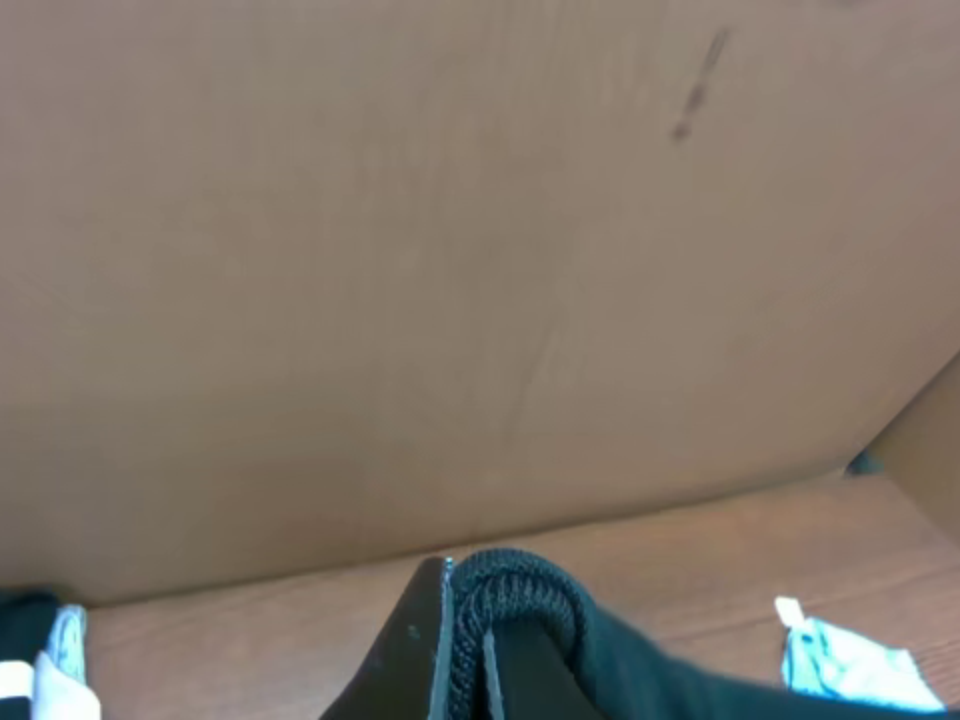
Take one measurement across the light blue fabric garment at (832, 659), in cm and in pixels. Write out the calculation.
True span ≈ 15.8 cm
Endpoints: (784, 650), (921, 678)
Span in the image = sqrt((921 - 784)^2 + (678 - 650)^2) = 140 px
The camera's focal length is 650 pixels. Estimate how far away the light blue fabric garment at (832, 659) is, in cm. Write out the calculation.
Distance = focal length * true span / span in the image = 650 * 15.8 / 140 = 73.4 cm
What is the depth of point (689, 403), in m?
0.727
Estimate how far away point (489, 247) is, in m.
0.479
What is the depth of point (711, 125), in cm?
46.4
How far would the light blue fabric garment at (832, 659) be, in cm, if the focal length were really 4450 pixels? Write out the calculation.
Distance = focal length * true span / span in the image = 4450 * 15.8 / 140 = 502.2 cm
